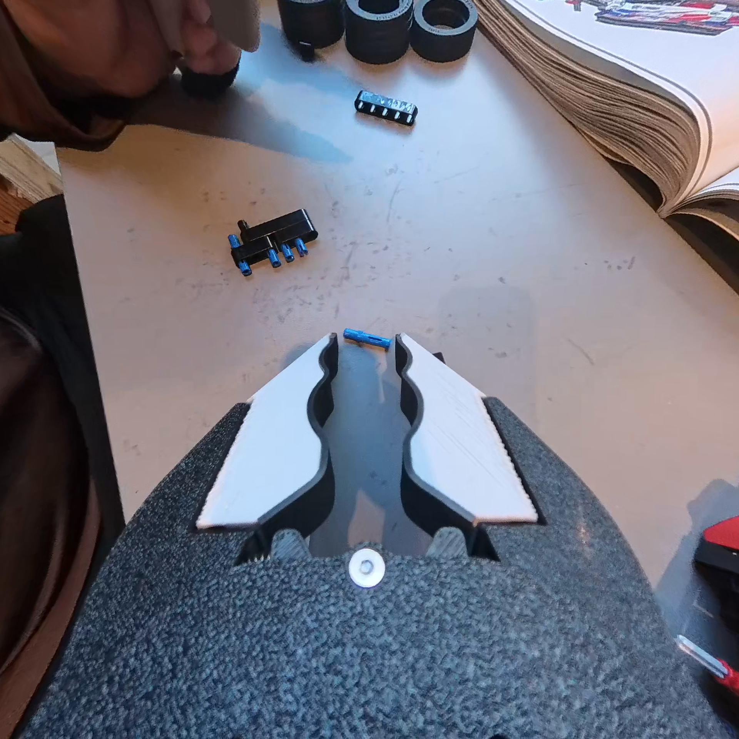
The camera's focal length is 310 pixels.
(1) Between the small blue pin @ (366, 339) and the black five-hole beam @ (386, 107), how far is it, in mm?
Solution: ~152 mm
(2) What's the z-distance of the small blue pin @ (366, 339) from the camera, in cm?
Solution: ~15.5 cm
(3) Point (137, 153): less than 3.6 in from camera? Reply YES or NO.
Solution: NO
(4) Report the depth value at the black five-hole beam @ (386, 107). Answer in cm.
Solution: ~19.1 cm
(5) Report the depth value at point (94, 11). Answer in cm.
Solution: ~14.4 cm
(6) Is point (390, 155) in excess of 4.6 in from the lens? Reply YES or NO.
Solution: YES
